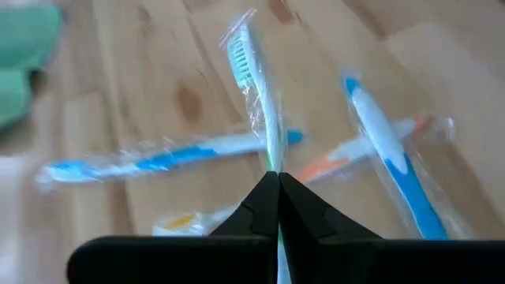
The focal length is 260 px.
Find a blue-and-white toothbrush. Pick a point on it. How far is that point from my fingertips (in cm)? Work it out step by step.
Where the fingertips would meet: pixel (277, 188), depth ≈ 11.0 cm
Blue-and-white toothbrush: pixel (377, 127), depth ≈ 16.4 cm
Forward = object depth - fingertip depth = 16.4 - 11.0 = 5.4 cm
Right of the fingertips ≈ 7.0 cm
Down from the fingertips ≈ -3.0 cm
Straight-line distance = sqrt(forward^2 + right^2 + down^2) = sqrt(5.4^2 + 7.0^2 + (-3.0)^2) = 9.3 cm
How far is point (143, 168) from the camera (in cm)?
19.0
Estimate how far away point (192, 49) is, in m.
0.23
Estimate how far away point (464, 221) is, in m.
0.14
